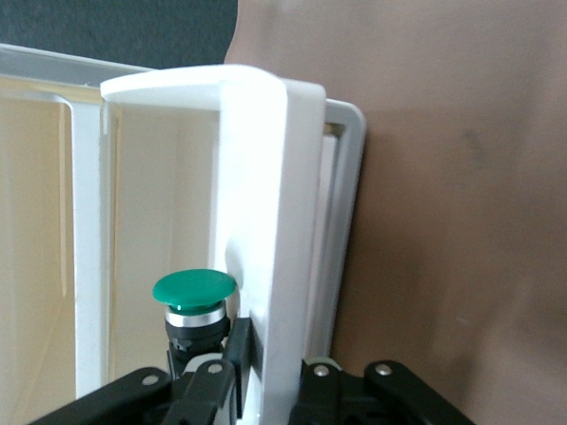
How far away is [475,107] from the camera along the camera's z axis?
160 millimetres

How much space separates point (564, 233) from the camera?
0.125 m

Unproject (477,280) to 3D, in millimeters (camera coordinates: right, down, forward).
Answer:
(82, 29, 155)

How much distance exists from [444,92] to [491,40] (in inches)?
1.12

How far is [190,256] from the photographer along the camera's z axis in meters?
0.256

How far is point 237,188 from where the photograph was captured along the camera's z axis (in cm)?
18.8

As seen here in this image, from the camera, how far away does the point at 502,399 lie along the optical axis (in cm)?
14.2

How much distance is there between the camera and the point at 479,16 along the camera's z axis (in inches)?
6.34

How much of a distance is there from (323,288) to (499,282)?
11.9 cm

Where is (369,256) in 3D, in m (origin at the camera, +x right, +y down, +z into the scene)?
(0.052, 0.027, 0.224)

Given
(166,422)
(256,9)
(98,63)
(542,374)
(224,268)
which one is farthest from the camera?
(256,9)

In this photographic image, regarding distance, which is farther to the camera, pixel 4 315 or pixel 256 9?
pixel 256 9

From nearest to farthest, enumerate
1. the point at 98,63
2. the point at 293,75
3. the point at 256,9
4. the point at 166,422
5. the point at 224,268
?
the point at 166,422 < the point at 98,63 < the point at 224,268 < the point at 293,75 < the point at 256,9

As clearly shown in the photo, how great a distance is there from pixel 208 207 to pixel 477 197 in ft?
0.536

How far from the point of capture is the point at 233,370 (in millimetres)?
120

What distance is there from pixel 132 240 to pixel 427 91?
0.627 feet

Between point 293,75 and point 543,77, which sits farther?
point 293,75

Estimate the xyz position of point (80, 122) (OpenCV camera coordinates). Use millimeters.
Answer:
(-96, -43, 173)

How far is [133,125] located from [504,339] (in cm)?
21.9

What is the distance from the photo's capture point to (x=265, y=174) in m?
0.122

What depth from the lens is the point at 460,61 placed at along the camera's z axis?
0.169m

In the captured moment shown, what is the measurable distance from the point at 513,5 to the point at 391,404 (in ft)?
0.513

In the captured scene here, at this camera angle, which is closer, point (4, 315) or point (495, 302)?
point (495, 302)
